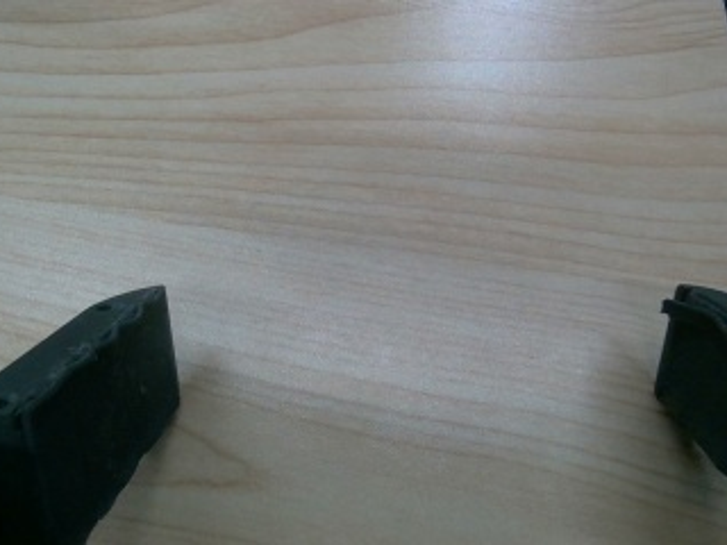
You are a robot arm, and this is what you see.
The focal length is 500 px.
[INFO] the surface at (550, 175) camera distance: 14.2 cm.
[INFO] camera range to the surface at (169, 284): 13.6 cm.
[INFO] camera depth of the surface at (519, 210): 13.8 cm.
[INFO] camera-to-surface at (532, 325) distance: 12.4 cm.
[INFO] the surface at (428, 412) vs the surface at (141, 241) closest: The surface at (428, 412).
[INFO] depth to the surface at (421, 246): 13.5 cm.
